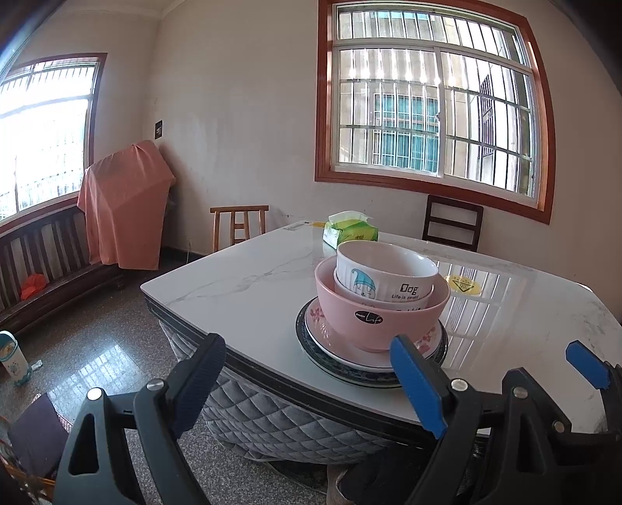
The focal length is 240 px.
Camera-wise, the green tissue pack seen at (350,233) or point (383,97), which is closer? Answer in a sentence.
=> Depth-wise, of the green tissue pack seen at (350,233) and point (383,97), the nearer is the green tissue pack seen at (350,233).
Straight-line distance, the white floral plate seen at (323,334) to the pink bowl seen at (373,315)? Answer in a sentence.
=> The Euclidean distance from the white floral plate seen at (323,334) to the pink bowl seen at (373,315) measures 86 millimetres.
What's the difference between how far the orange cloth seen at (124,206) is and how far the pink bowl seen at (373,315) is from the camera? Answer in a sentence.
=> Relative to the pink bowl seen at (373,315), the orange cloth seen at (124,206) is further back by 1316 millimetres.
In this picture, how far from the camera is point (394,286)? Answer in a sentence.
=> Point (394,286) has a depth from the camera of 204 millimetres.
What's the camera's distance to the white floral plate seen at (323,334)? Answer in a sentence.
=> In camera coordinates, the white floral plate seen at (323,334) has a depth of 260 millimetres.
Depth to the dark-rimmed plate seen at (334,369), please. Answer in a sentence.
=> In this image, the depth of the dark-rimmed plate seen at (334,369) is roughly 223 millimetres.
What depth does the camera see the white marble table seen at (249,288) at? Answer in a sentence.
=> The white marble table seen at (249,288) is at a depth of 436 millimetres.
